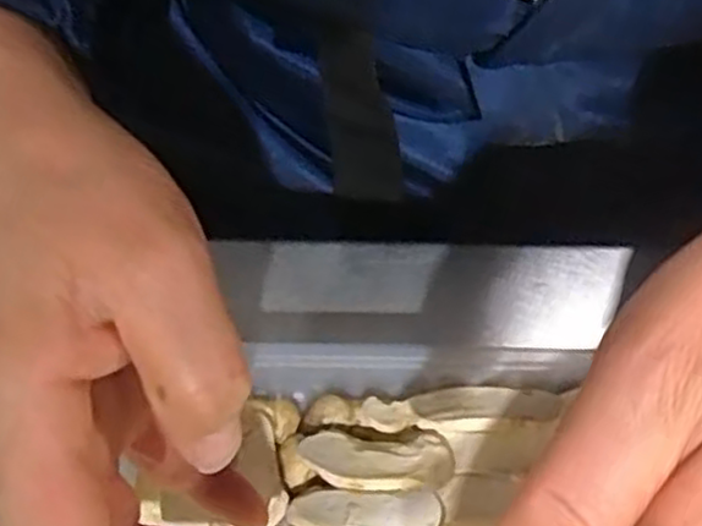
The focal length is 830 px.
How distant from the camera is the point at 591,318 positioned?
0.290 meters

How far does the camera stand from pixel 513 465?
24.6cm

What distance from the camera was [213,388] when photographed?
185 millimetres

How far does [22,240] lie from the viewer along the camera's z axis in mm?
179

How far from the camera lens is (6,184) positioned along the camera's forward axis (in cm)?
18.8

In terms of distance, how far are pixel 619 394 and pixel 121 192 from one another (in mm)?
113

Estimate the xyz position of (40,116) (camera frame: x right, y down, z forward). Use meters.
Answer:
(-0.071, -0.032, 0.199)

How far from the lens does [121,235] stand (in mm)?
183

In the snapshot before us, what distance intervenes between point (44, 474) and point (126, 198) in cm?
6.2

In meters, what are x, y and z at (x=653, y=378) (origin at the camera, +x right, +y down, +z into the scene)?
(0.056, 0.021, 0.150)

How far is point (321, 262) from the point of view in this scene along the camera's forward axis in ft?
0.979

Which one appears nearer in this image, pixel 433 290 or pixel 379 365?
pixel 379 365

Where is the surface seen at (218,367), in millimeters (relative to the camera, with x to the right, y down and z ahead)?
(-30, 24, 186)

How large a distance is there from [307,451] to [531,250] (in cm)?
10.8

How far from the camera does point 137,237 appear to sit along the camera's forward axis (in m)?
0.184

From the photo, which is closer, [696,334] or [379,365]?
[696,334]

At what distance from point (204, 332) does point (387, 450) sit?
0.296ft

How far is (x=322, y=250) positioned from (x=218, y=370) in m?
0.119

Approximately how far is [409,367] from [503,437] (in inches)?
1.44

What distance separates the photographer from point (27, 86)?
20.5 centimetres

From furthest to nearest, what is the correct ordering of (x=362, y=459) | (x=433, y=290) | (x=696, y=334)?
(x=433, y=290) → (x=362, y=459) → (x=696, y=334)

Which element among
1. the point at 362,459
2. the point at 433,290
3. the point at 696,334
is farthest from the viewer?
the point at 433,290

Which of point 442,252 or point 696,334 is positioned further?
point 442,252
